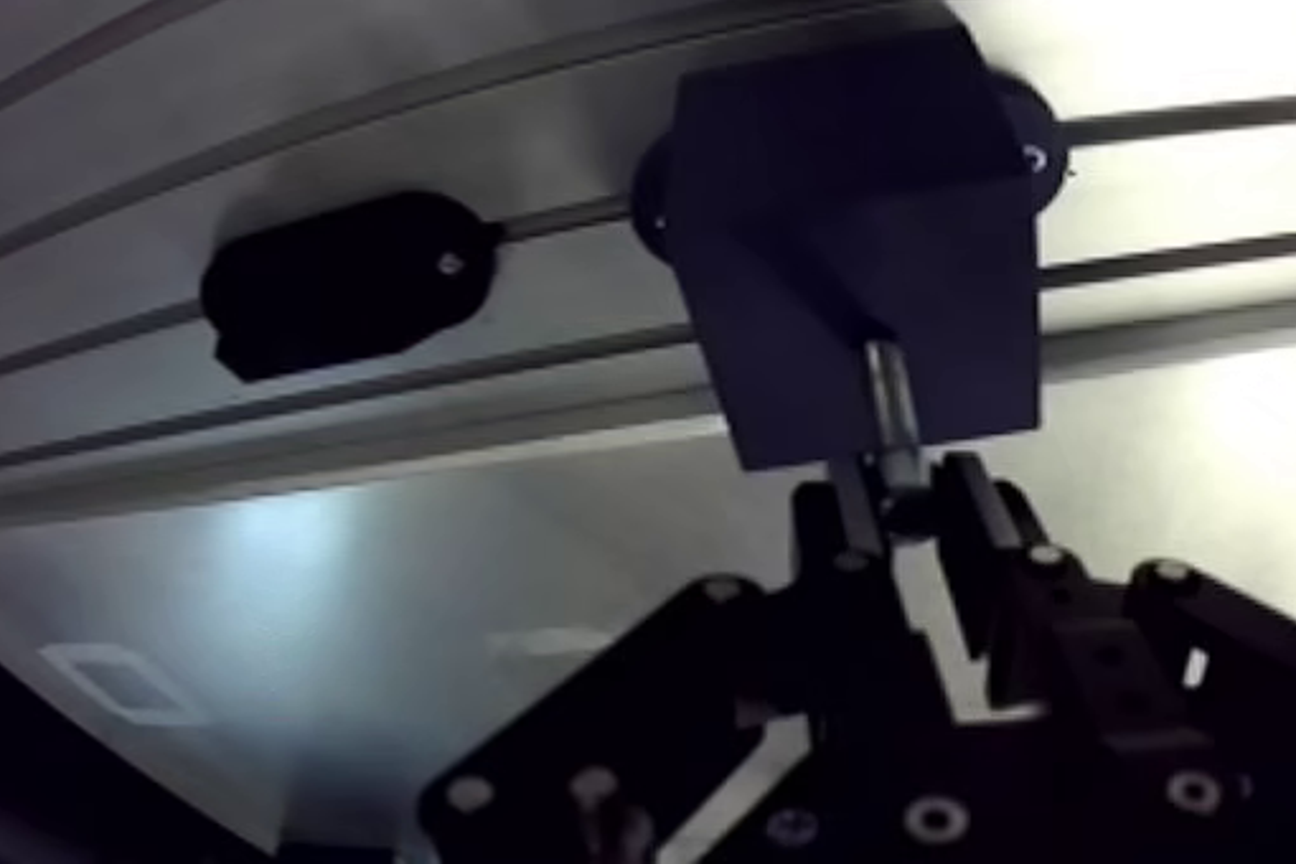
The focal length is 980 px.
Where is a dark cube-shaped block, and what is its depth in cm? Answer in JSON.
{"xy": [855, 240], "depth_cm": 19.2}
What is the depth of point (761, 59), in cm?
23.5
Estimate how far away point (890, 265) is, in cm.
19.7
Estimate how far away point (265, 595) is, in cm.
40.4
